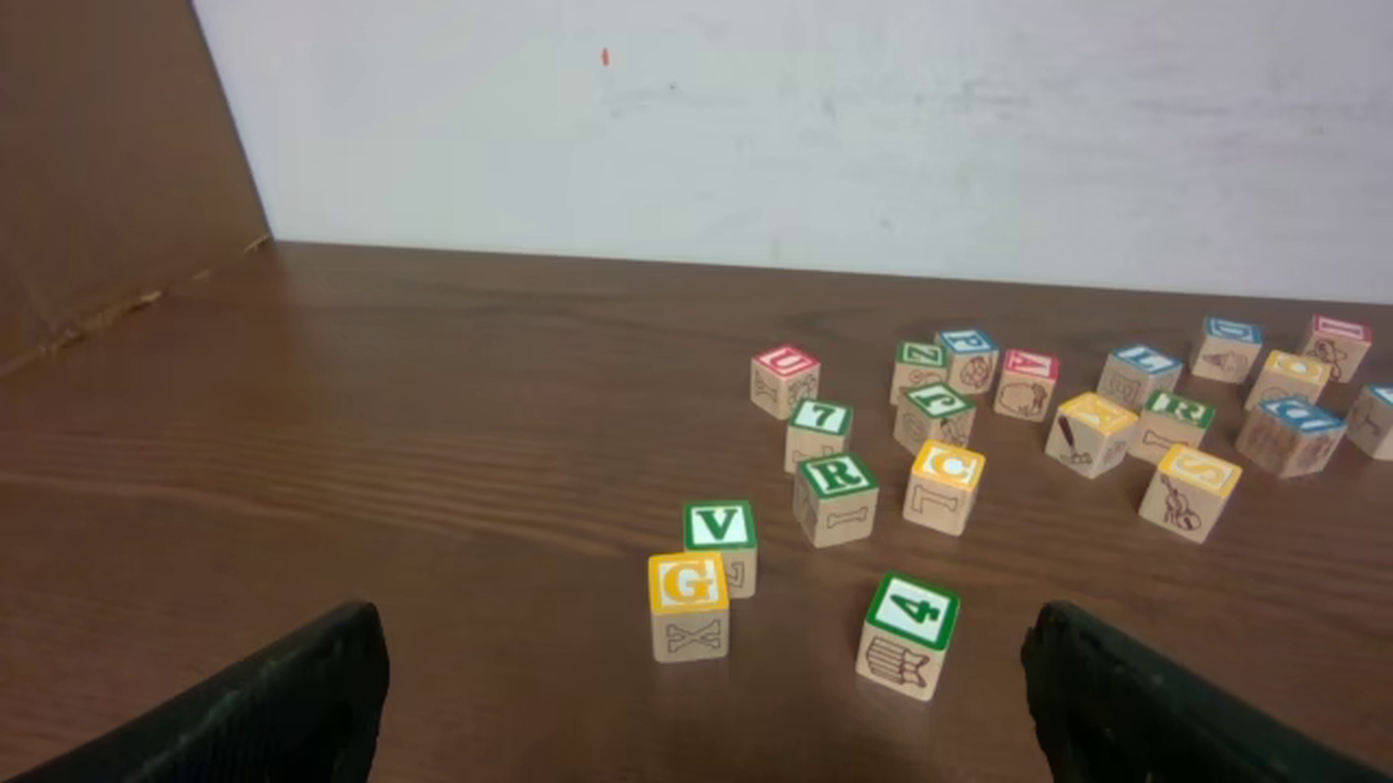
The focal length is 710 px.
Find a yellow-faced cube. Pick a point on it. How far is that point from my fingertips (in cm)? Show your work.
Where the fingertips would meet: pixel (694, 641), depth ≈ 9.5 cm
Yellow-faced cube: pixel (1198, 479), depth ≈ 32.8 cm
Ahead = object depth - fingertip depth = 32.8 - 9.5 = 23.3 cm
Right of the fingertips ≈ 23.4 cm
Down from the fingertips ≈ 0.7 cm
Straight-line distance = √(ahead² + right² + down²) = √(23.3² + 23.4² + 0.7²) = 33.0 cm
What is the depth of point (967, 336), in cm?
44.8
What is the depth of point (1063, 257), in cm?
57.3
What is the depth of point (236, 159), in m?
0.64
